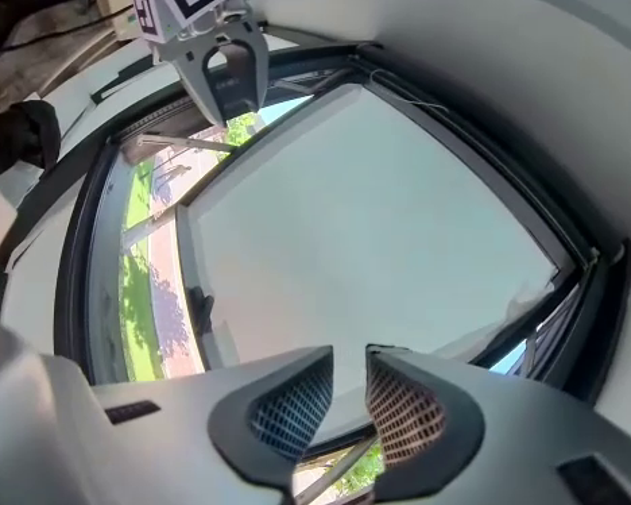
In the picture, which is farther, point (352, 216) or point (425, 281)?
point (352, 216)

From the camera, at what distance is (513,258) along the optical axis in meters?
0.281

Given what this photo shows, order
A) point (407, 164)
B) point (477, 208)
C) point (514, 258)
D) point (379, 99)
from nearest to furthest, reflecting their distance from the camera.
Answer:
1. point (514, 258)
2. point (477, 208)
3. point (407, 164)
4. point (379, 99)

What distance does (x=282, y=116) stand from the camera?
0.572 meters

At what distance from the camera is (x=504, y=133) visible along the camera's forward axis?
0.790 ft

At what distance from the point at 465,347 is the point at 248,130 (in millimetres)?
789

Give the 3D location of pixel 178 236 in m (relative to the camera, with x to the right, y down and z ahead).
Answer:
(-0.436, -0.046, 0.601)

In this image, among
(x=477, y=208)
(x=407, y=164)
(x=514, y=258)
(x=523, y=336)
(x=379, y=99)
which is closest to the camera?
(x=523, y=336)

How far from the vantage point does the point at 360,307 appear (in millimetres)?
376

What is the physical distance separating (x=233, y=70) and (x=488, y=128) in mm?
426

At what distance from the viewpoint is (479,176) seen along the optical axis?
34.2cm

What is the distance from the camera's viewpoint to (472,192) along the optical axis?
1.135 feet

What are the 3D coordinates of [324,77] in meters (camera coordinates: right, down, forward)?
(0.009, -0.536, 0.510)

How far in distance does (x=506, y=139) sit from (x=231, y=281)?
2.228 ft

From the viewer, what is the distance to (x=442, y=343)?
0.296 m

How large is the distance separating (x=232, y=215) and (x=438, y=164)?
563 mm

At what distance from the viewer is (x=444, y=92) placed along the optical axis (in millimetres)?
310

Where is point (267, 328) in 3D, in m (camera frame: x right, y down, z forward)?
(-0.109, 0.168, 0.441)

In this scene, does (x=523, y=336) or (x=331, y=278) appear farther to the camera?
(x=331, y=278)

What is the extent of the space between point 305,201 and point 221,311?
13.68 inches

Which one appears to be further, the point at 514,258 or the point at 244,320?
the point at 244,320

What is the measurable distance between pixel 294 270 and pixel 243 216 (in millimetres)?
234

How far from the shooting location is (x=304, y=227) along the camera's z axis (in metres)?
0.474
